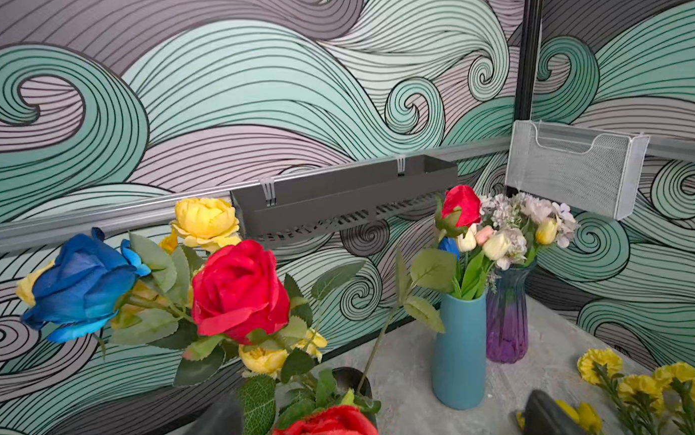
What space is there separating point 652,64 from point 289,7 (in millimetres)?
672

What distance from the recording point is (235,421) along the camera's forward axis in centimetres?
9.5

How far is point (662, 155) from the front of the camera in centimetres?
57.2

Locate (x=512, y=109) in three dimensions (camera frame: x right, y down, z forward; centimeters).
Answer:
(43.4, -26.4, 83.5)

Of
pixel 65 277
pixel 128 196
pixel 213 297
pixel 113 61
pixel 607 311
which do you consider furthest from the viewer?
pixel 607 311

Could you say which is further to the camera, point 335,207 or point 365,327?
point 365,327

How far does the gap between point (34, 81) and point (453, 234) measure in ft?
1.859

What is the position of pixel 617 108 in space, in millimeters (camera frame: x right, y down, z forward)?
(564, -212, 643)

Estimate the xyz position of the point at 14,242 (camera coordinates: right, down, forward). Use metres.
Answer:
(-0.444, 0.031, 0.504)

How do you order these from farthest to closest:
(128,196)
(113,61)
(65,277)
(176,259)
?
(128,196) → (113,61) → (176,259) → (65,277)

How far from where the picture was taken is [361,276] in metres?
0.803

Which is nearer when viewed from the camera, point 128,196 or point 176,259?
point 176,259

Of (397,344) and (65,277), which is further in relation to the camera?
(397,344)

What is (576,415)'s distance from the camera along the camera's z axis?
1.765 ft

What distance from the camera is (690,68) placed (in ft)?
1.725

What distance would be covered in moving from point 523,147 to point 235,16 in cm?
65.5

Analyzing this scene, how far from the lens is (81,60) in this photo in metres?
0.486

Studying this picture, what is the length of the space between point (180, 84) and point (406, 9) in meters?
0.429

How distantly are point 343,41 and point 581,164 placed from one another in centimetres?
53.2

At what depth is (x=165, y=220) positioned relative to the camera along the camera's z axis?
591mm

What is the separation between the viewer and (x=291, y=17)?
1.872ft

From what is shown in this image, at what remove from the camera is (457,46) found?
28.13 inches

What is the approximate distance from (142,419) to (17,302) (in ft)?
0.924
